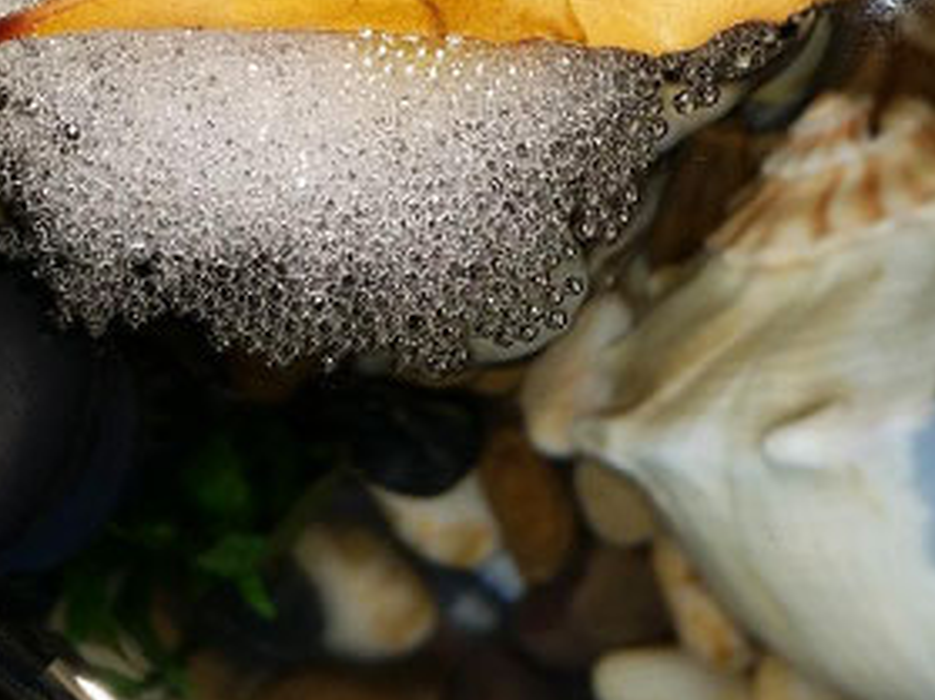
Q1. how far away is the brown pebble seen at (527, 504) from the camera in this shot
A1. Roughly 0.238 m.

